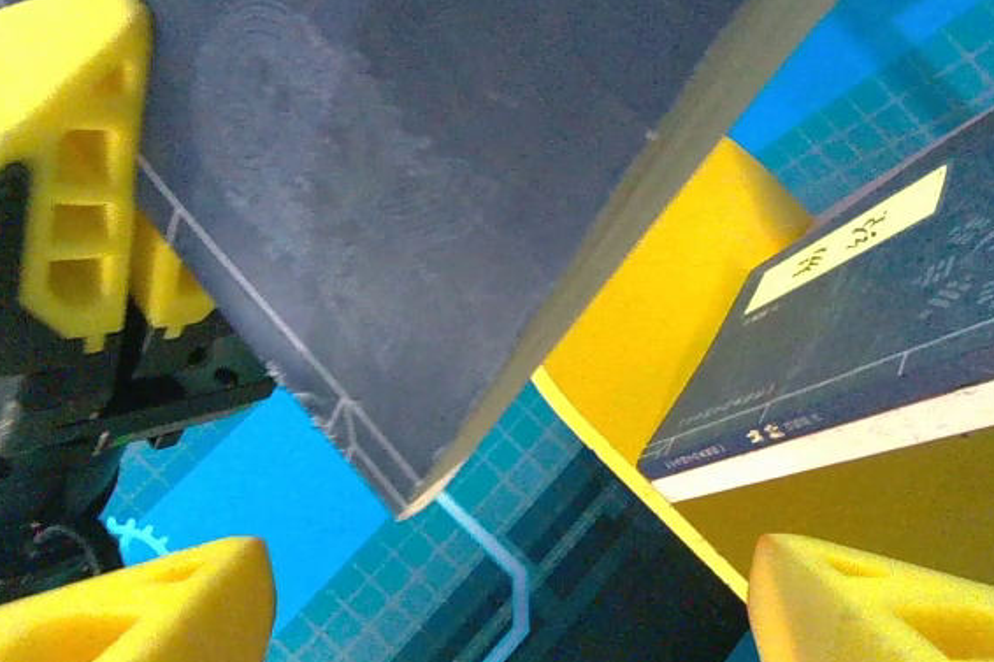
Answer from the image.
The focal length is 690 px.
Approach-axis distance from fingertips to the book at 901,327, please. Measure in inches. Digits only.

4.0

Please say if the book at 901,327 is on the left or right of the tool.

right

